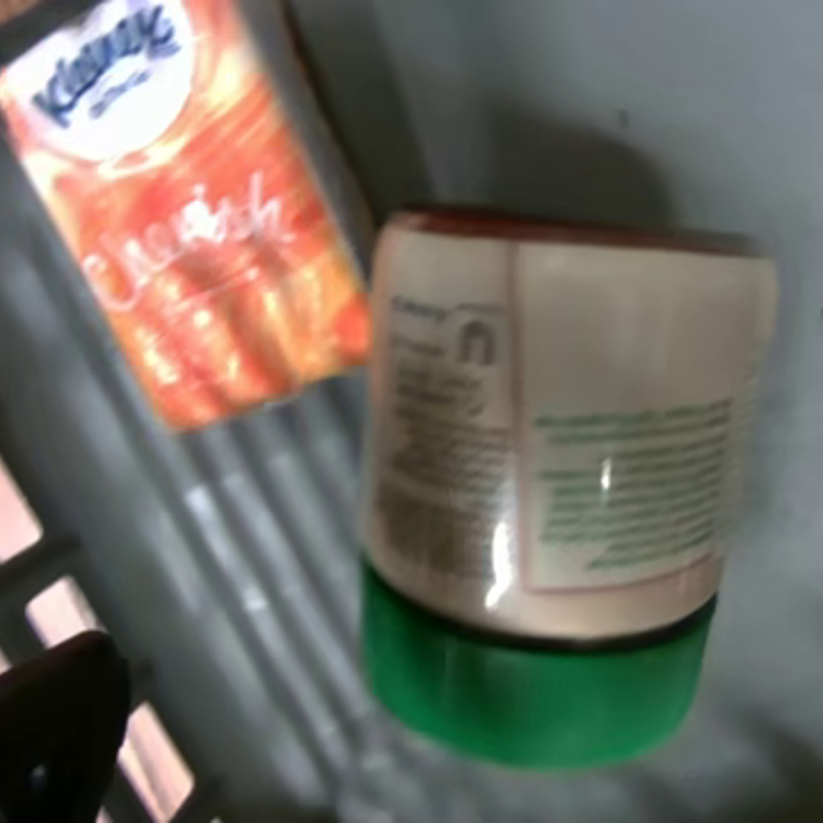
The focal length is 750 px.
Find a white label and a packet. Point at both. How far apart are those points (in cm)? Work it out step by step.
White label: at (99, 81), depth: about 13.1 cm
Packet: at (145, 117), depth: about 13.2 cm
Gap across the image: about 1.0 cm
Depth gap = 13.2 - 13.1 = 0.1 cm
Total distance = sqrt(gap across the image^2 + depth gap^2) = sqrt(1.0^2 + 0.1^2) = 1.0 cm
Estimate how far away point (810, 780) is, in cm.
18.7
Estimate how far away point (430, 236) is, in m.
0.11
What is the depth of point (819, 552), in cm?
17.6
